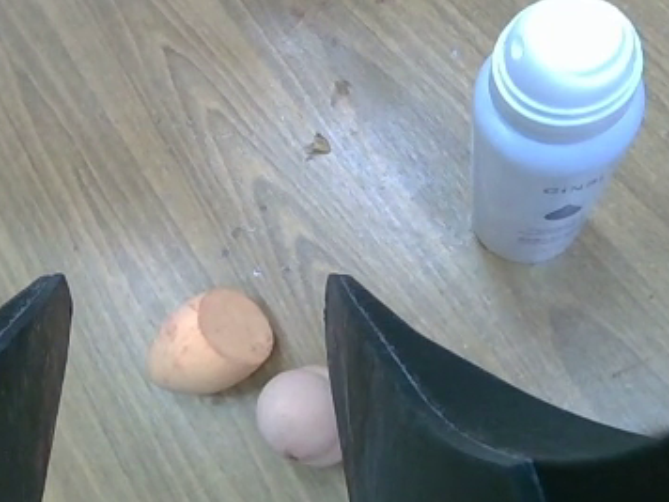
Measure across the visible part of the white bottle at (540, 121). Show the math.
Actual span: about 4.2 cm
Edges: (476, 84), (617, 165)
Apparent span = sqrt((617 - 476)^2 + (165 - 84)^2) = 163 px
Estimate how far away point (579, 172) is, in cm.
19.3
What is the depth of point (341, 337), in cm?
12.7
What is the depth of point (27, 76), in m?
0.41
